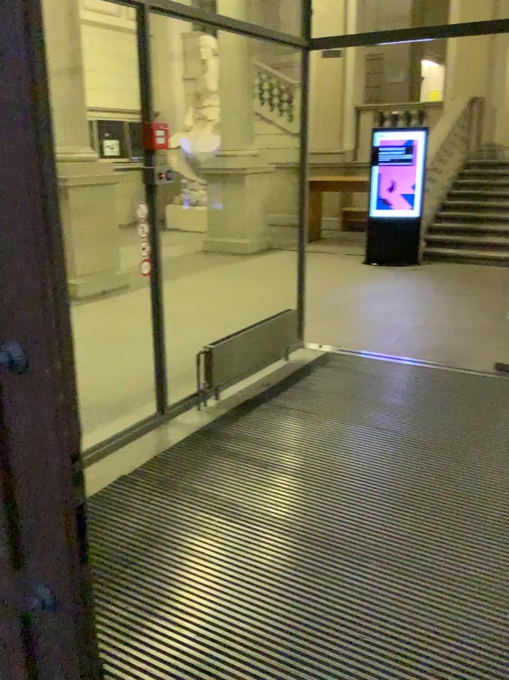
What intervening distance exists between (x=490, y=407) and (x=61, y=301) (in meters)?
3.55

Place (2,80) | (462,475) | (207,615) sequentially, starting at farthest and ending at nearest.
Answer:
(462,475), (207,615), (2,80)

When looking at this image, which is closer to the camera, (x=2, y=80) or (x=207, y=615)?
(x=2, y=80)

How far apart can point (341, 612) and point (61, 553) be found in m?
1.37

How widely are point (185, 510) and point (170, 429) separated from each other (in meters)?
0.92

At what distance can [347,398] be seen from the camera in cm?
435

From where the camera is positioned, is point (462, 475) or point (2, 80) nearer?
point (2, 80)

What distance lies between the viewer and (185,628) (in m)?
2.28

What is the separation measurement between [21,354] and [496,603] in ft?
6.53

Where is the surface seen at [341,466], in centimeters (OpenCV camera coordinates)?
(45, 65, 344)

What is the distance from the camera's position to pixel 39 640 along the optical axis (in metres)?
1.44

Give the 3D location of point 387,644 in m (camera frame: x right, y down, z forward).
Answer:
(0.44, 1.01, 2.21)

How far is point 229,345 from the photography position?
4.51 meters

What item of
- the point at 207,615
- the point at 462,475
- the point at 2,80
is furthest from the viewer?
the point at 462,475

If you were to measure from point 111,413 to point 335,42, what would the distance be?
3071mm

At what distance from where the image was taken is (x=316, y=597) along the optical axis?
8.00ft

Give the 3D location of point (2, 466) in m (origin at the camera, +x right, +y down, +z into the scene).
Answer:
(-0.52, 0.26, 1.36)

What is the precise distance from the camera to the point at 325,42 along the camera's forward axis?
4.78 meters

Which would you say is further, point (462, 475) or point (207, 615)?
point (462, 475)

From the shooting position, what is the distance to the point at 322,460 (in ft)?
11.5

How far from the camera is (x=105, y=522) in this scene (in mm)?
2909

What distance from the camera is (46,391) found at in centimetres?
122

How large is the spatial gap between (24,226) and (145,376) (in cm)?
364
